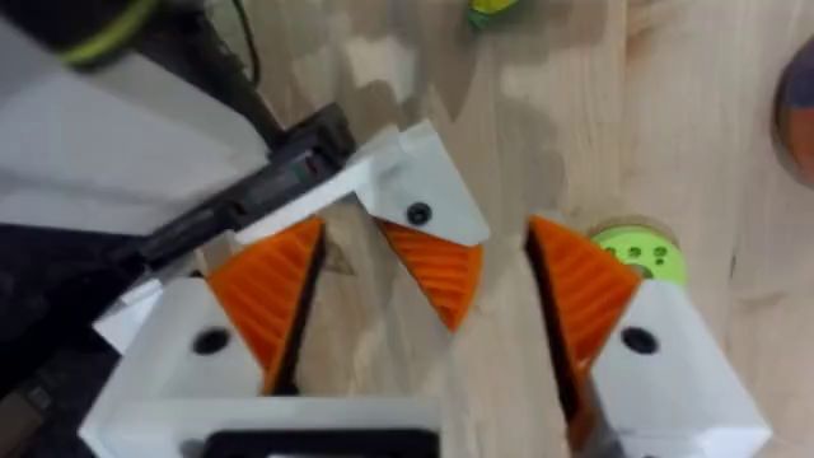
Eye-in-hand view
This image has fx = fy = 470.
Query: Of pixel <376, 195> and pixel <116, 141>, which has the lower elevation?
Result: Pixel <376, 195>
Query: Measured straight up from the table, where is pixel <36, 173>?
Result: About 25.1 cm
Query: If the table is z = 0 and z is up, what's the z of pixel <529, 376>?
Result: About 0.0 cm
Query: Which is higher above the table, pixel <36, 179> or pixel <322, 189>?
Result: Pixel <36, 179>
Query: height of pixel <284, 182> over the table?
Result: About 19.5 cm
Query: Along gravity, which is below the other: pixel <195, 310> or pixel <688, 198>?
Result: Pixel <688, 198>
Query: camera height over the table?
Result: About 35.8 cm
